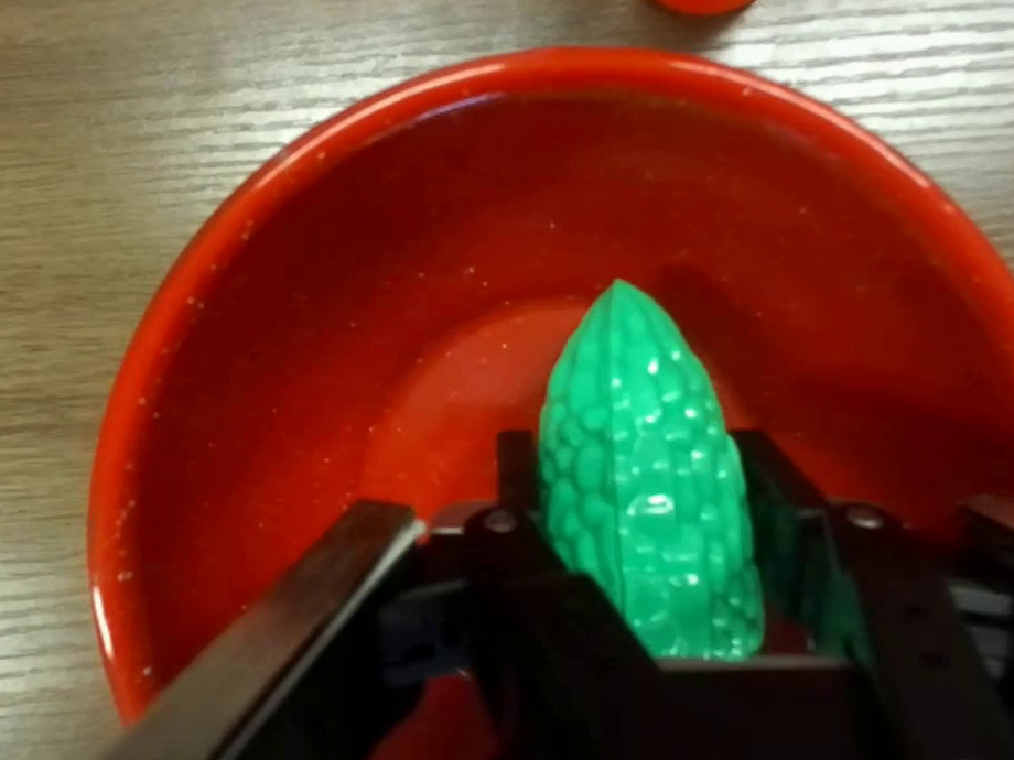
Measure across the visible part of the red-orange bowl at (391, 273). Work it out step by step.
Physical span ~ 15.0 cm
Edge pixels: (100, 432), (991, 248)
Span in the image = sqrt((991 - 100)**2 + (432 - 248)**2) = 910 px
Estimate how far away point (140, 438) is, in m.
0.143
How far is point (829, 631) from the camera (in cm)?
11.4
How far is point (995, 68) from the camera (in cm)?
18.2
